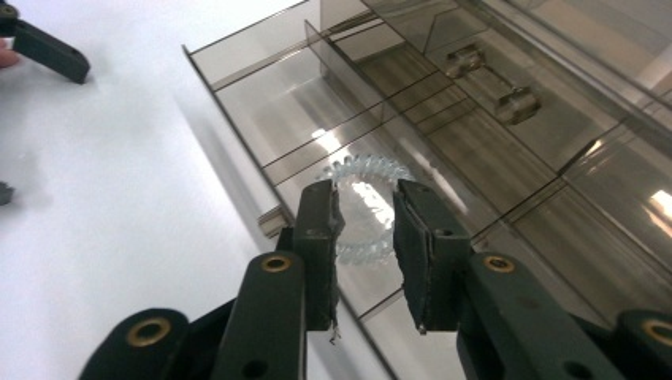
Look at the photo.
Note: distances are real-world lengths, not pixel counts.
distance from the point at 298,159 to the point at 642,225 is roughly 15.7cm
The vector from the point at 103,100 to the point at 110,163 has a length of 5.5cm.
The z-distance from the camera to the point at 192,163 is 20.4cm.
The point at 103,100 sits 22.9cm from the camera.
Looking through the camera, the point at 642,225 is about 10.3cm away.
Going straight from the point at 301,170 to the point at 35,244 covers 14.4cm.
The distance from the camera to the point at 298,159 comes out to 20.7cm.
